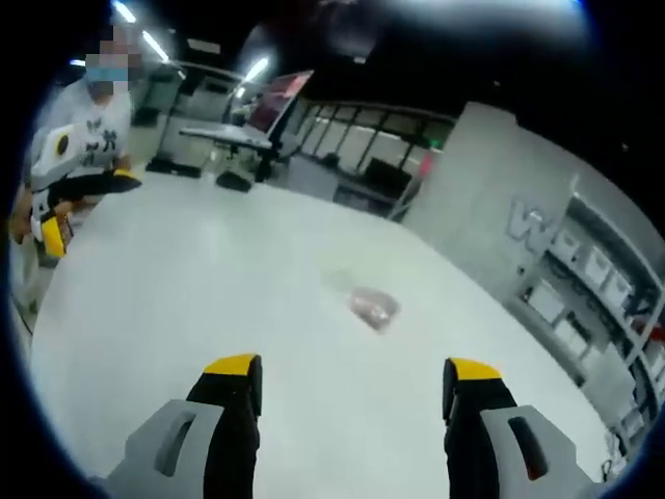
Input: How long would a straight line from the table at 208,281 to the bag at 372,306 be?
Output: 21.7 cm
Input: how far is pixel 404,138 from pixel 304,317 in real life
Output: 418.7 cm
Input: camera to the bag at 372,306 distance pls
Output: 30.3 cm
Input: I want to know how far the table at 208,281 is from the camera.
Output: 21.6 cm
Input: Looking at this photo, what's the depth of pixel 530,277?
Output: 183.7 cm
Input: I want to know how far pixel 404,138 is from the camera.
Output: 356.0 cm
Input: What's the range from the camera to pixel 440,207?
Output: 248.1 cm
